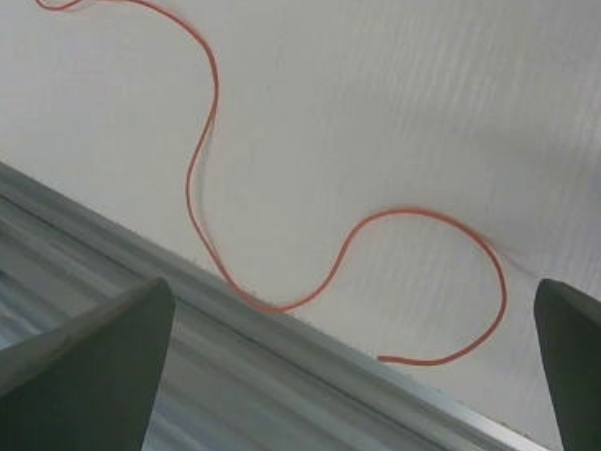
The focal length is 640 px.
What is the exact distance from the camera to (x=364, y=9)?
0.923 feet

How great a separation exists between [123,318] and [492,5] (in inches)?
7.69

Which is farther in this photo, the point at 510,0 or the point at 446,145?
the point at 446,145

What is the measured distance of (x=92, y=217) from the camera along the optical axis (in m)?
0.42

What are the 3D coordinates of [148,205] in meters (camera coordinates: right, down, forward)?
(-0.088, -0.011, 0.382)

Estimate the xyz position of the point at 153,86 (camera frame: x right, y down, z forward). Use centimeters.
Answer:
(-8.2, -7.8, 36.6)

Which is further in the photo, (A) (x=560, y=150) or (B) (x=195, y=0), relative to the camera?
(B) (x=195, y=0)

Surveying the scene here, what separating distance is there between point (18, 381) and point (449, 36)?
22.0 centimetres

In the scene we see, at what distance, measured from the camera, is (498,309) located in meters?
0.26

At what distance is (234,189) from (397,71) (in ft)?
0.36

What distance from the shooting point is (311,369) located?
1.081ft

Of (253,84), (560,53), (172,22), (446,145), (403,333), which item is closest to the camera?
(560,53)

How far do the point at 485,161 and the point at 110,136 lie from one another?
234 millimetres

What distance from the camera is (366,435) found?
1.029ft

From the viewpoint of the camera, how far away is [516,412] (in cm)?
26.4

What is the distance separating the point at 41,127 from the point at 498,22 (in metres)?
0.31

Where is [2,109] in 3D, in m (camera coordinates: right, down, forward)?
(-0.204, -0.080, 0.456)

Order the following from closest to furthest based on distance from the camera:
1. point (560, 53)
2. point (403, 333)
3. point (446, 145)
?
point (560, 53) → point (446, 145) → point (403, 333)

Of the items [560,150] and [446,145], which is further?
[446,145]

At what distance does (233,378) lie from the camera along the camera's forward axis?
1.185ft

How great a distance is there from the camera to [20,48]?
17.10 inches

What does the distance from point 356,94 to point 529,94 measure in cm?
7.9

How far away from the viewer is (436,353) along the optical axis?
0.930 ft
